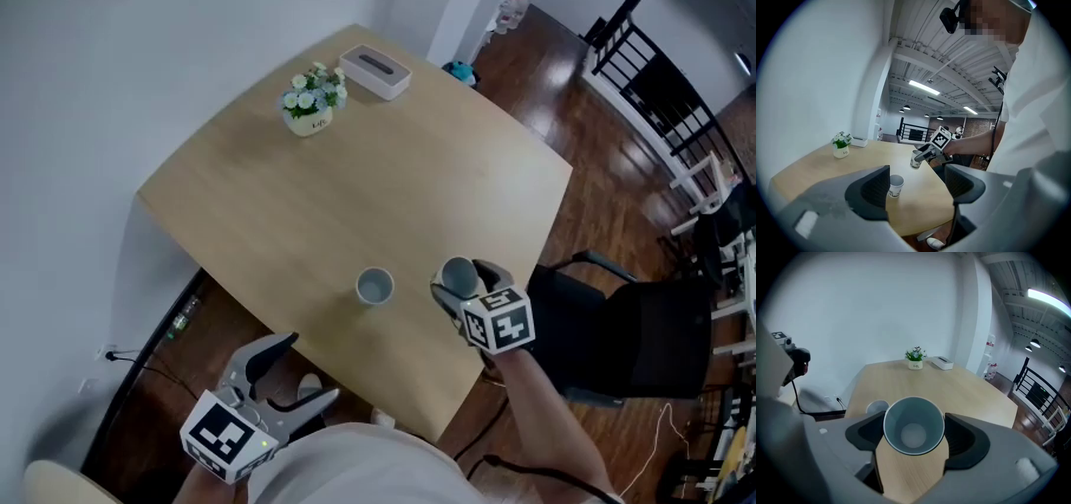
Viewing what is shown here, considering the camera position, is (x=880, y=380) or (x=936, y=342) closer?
(x=880, y=380)

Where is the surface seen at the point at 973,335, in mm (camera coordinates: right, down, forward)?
(708, -495, 667)

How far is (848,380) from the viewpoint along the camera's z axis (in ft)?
2.362

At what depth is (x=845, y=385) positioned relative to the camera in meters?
0.736

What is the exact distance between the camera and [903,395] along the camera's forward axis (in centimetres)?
36.9

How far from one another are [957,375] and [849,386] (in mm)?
1179

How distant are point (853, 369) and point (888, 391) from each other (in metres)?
0.616

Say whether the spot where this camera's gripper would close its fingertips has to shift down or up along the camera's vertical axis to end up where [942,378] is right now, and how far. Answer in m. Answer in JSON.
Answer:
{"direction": "up", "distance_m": 0.043}

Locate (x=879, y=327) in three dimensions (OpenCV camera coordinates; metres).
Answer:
(-0.313, -0.463, 0.572)

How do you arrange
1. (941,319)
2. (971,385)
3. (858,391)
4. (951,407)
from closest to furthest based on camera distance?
(951,407) < (858,391) < (971,385) < (941,319)

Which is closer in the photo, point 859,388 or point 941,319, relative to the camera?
point 859,388

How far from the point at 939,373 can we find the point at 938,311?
2.274 feet

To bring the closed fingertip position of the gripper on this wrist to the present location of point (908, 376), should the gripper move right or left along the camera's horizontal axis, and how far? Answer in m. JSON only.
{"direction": "left", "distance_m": 0.031}

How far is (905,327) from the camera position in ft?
2.110

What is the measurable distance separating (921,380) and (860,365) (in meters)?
0.666

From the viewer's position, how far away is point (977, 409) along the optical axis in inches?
11.32

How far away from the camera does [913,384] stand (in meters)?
0.448

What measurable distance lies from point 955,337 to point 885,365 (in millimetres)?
955

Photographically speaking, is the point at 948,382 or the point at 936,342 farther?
the point at 936,342

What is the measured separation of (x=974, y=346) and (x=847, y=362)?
4.876 ft

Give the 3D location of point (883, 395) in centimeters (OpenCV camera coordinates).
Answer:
(-15.4, 9.6, 35.8)

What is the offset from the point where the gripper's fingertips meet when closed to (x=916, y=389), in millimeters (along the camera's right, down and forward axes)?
(20, 15, 301)

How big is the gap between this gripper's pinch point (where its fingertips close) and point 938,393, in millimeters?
313

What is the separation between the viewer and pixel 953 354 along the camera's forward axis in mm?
1000

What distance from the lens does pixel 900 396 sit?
35.9cm

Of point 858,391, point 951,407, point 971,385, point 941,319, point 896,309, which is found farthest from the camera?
point 941,319

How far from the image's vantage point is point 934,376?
528 mm
